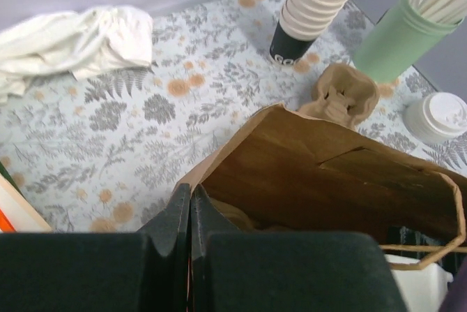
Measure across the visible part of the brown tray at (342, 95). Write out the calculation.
Physical size ≈ 10.4 cm
Edge pixels: (315, 83), (367, 117)
Apparent size = √((367 − 315)² + (117 − 83)²) = 62 px
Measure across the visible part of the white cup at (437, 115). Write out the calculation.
Physical size ≈ 9.0 cm
Edge pixels: (427, 94), (448, 140)
Apparent size = √((448 − 427)² + (140 − 94)²) = 51 px
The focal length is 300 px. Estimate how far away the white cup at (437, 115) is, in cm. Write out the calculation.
Depth = focal length × physical size ÷ apparent size = 300 × 9.0 ÷ 51 = 52.9 cm
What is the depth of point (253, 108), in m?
0.569
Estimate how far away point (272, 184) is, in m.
0.256
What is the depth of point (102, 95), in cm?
54.6
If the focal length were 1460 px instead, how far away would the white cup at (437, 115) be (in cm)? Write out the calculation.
Depth = focal length × physical size ÷ apparent size = 1460 × 9.0 ÷ 51 = 257.6 cm
